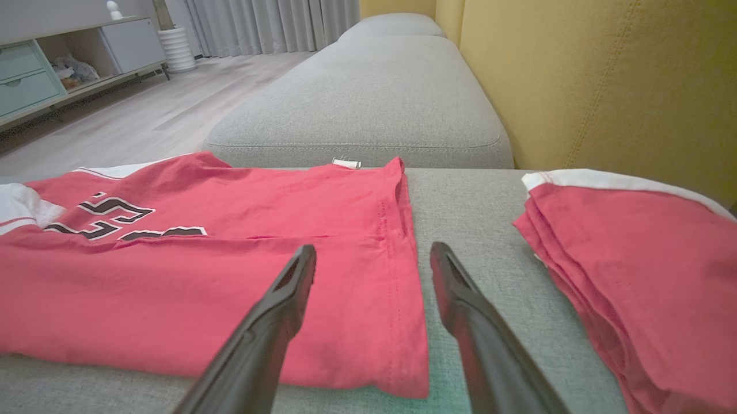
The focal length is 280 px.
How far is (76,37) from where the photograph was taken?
73.25 inches

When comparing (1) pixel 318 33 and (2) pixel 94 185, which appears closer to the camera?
(2) pixel 94 185

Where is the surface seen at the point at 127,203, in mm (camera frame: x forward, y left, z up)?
(240, 209, 23)

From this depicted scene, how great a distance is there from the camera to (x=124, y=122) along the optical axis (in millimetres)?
1655

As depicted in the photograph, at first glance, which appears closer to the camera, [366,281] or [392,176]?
[366,281]

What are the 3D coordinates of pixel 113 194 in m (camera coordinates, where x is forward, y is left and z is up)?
(0.237, 0.219, 0.030)

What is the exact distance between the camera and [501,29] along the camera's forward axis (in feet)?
2.109

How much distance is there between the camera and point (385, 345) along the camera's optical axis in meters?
0.132

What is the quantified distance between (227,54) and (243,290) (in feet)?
13.309

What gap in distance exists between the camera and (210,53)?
3.262 m

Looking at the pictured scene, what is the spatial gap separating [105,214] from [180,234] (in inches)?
3.33

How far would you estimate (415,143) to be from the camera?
430mm

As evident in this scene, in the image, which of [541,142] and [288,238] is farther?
[541,142]

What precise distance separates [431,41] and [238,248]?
3.706 ft

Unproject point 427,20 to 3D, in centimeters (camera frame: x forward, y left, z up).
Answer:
(171.7, -36.1, 128.8)

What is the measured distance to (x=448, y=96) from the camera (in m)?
0.525

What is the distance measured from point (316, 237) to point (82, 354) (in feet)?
0.454

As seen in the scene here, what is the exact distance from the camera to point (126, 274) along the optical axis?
0.550 feet

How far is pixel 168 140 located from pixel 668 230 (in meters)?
1.754

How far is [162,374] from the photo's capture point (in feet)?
0.437

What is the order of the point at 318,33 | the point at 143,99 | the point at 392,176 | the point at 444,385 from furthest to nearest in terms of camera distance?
the point at 318,33 > the point at 143,99 > the point at 392,176 > the point at 444,385

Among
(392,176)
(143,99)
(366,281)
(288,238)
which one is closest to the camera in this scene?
(366,281)

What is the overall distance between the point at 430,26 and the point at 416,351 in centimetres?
181.4
